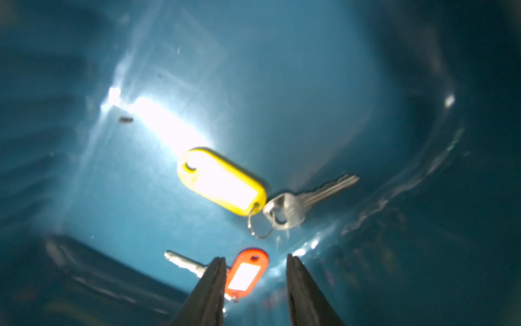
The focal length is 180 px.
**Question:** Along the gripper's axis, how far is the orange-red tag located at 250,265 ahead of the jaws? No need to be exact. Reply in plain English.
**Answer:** Still 18 millimetres.

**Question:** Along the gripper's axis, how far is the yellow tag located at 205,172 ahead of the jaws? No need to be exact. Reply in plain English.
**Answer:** Still 18 millimetres.

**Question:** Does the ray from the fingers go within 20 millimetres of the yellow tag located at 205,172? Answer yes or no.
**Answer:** No

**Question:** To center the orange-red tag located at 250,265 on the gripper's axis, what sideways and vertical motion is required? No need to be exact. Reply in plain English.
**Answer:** Go 5 millimetres left and 25 millimetres down.

